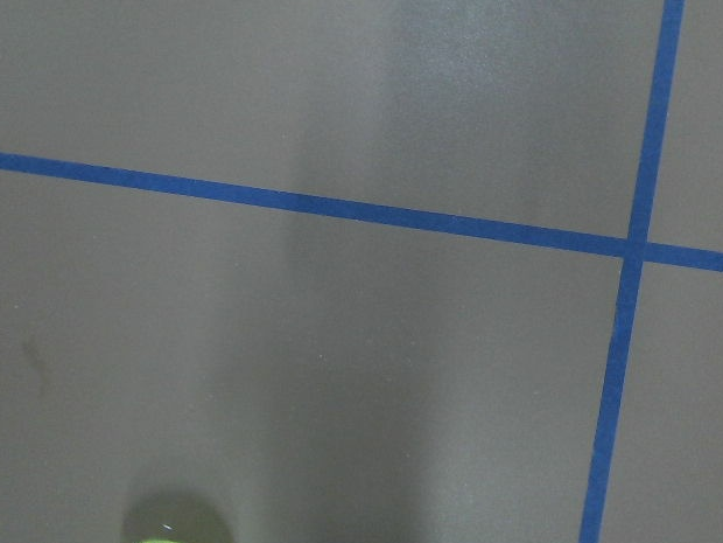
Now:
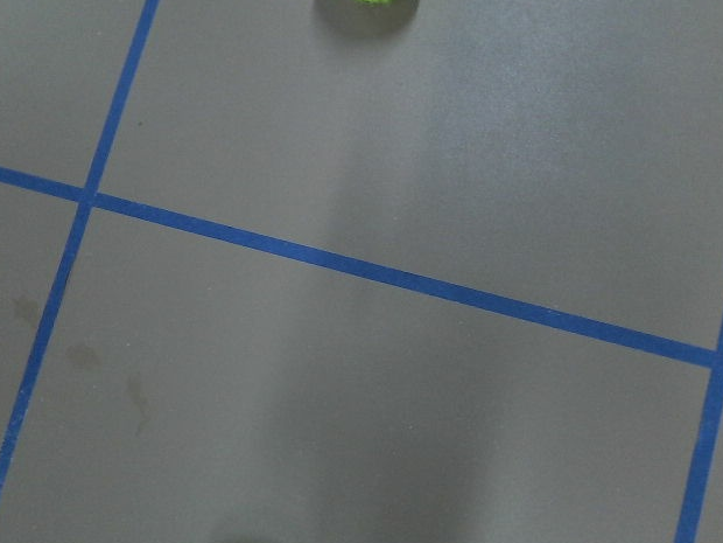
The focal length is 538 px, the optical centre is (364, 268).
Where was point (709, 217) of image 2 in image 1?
[612, 96]
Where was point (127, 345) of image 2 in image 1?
[16, 307]
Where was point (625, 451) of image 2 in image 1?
[540, 353]
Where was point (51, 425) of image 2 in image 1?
out of view
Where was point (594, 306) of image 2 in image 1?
[497, 207]
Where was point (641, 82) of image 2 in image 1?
out of view
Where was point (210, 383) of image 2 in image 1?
[108, 336]
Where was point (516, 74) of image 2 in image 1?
out of view
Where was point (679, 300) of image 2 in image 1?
[585, 190]
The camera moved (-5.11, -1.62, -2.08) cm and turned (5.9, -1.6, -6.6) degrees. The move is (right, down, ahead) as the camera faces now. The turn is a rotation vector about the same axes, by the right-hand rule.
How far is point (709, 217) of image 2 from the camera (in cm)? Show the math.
Same point in image 1: (612, 96)
Lens distortion: small
Without the rotation = (612, 96) rotated by (-5.9, 1.6, 6.6) degrees = (639, 183)
Parallax in x = 639 − 709 = -70 px
Pixels from centre = 639 − 364 = 275 px
Depth = (focal length × move right − pixels from centre × move ahead) ÷ parallax = (538 × (-5.11) − 275 × (-2.08)) ÷ (-70) = (-2749.18 − (-572)) ÷ (-70) = -2177.18 ÷ (-70) = 31.1 cm
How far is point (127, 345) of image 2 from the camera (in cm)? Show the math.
Same point in image 1: (16, 307)
Lens distortion: small
Without the rotation = (16, 307) rotated by (-5.9, 1.6, 6.6) degrees = (29, 323)
Parallax in x = 29 − 127 = -98 px
Pixels from centre = 29 − 364 = -335 px
Depth = (focal length × move right − pixels from centre × move ahead) ÷ parallax = (538 × (-5.11) − (-335) × (-2.08)) ÷ (-98) = (-2749.18 − 696.8) ÷ (-98) = -3445.98 ÷ (-98) = 35.2 cm
